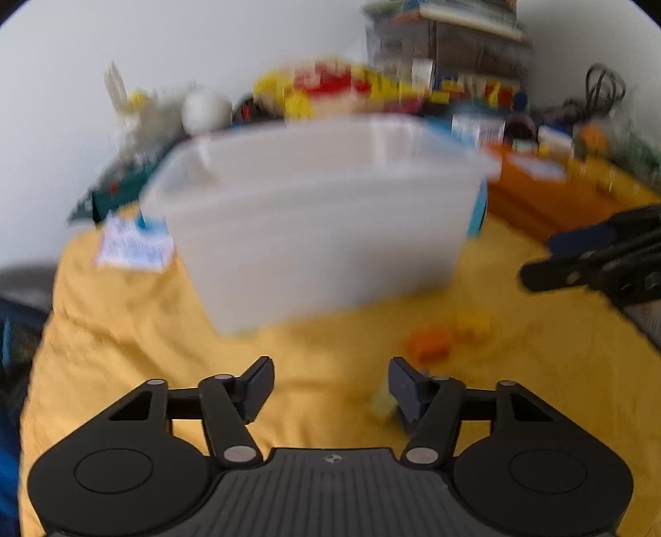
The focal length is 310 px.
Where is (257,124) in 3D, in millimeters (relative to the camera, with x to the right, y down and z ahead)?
(-118, -281, 449)

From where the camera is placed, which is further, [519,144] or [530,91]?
[530,91]

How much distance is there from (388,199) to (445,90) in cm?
43.0

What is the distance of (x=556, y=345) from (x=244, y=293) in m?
0.282

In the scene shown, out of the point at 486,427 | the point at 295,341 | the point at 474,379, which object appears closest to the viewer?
the point at 486,427

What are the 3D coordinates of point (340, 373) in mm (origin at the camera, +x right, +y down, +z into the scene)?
(8, 60, 227)

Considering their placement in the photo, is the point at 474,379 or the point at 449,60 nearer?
the point at 474,379

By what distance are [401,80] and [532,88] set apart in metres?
0.308

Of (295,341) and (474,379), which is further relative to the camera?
(295,341)

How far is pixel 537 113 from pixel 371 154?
0.408 metres

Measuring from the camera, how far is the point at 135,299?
27.6 centimetres

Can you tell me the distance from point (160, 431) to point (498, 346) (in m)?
0.255

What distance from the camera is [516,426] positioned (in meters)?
0.064

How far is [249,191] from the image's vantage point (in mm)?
166

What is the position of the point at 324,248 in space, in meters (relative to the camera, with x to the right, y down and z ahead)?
(-0.003, -0.032, 0.220)

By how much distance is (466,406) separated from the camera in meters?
0.087

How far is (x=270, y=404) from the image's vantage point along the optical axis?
0.199 metres

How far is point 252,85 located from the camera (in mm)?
531

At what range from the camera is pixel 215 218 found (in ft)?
0.588

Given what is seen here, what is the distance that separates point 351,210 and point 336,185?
0.092 feet

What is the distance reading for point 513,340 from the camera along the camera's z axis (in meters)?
0.238

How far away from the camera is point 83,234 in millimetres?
348

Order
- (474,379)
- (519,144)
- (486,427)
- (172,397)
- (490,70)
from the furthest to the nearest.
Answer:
(490,70) → (519,144) → (474,379) → (486,427) → (172,397)
